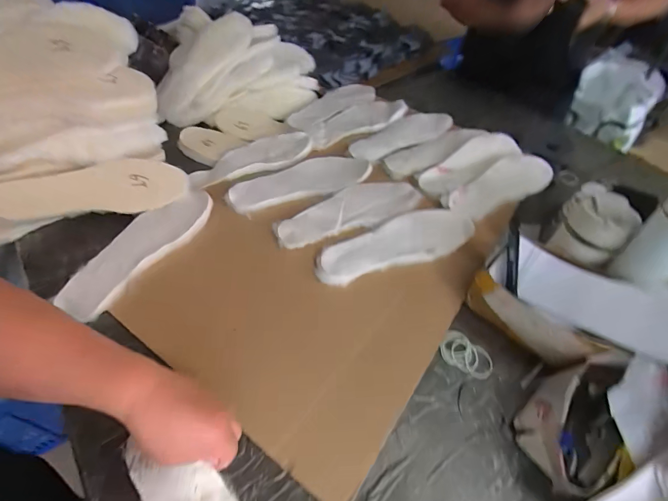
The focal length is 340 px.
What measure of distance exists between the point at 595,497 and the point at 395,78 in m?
1.017

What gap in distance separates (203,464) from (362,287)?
0.979 feet

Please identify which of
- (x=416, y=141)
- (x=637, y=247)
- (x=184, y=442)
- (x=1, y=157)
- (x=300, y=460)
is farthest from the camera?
(x=416, y=141)

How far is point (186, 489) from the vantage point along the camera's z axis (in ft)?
1.153

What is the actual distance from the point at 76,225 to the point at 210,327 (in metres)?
0.316

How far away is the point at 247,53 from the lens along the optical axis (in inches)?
32.68

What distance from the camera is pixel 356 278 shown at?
538 millimetres

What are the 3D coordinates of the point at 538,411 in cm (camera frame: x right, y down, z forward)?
(24.5, 19.3, 41.0)

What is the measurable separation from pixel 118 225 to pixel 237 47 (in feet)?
1.743

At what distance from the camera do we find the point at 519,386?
0.463m

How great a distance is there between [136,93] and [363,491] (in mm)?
678

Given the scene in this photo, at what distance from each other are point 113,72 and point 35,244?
30.9 centimetres

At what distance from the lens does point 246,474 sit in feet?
1.250

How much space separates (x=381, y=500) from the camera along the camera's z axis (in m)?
0.376

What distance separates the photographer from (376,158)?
0.729 meters

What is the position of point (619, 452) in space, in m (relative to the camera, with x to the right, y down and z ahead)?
(0.300, 0.212, 0.359)

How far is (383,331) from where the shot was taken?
1.622 ft

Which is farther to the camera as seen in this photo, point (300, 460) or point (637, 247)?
point (637, 247)

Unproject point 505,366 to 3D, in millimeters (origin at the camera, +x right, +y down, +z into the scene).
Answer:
(241, 162, 481)

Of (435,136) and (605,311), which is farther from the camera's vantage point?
(435,136)

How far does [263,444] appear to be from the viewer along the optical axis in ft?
1.313

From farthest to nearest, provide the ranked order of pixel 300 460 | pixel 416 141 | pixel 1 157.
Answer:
1. pixel 416 141
2. pixel 1 157
3. pixel 300 460

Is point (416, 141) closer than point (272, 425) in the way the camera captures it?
No
